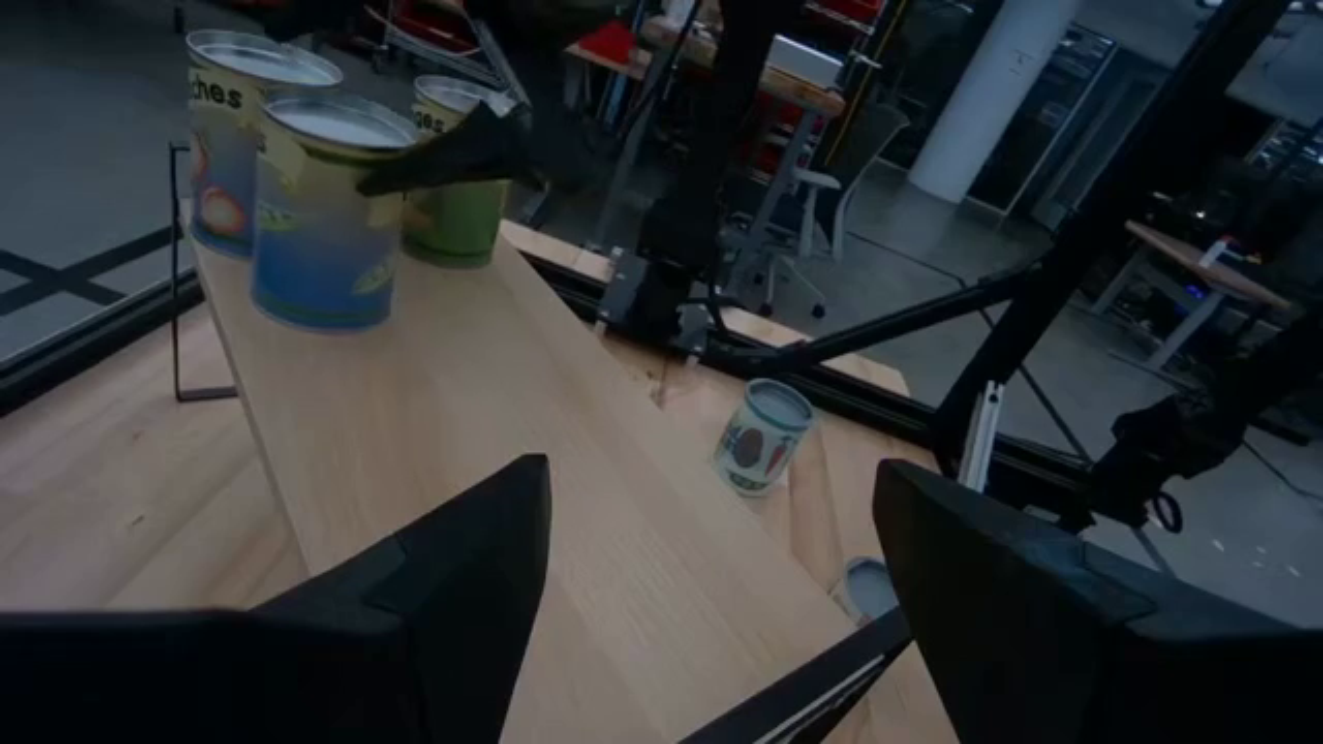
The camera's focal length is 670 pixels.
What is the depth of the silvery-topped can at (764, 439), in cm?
55.8
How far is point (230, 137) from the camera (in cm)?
31.7
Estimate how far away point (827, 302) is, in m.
3.41
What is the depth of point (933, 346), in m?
3.17
